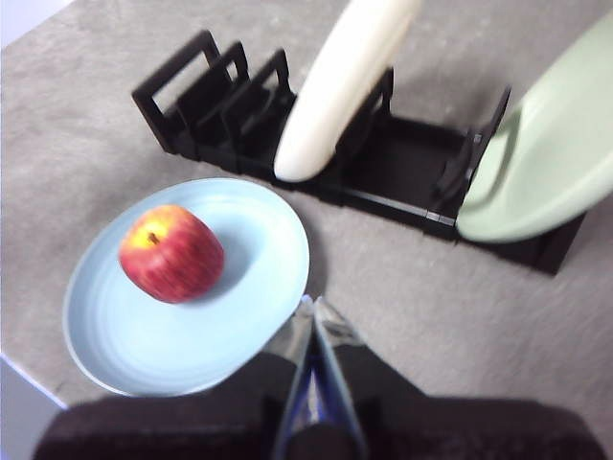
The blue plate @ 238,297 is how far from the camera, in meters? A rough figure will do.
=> 0.35m
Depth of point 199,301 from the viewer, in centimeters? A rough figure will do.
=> 35cm
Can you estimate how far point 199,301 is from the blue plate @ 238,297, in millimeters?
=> 33mm
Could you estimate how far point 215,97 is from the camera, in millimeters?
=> 452mm
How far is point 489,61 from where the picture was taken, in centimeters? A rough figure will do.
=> 48cm
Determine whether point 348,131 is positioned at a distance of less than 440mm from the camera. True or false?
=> true
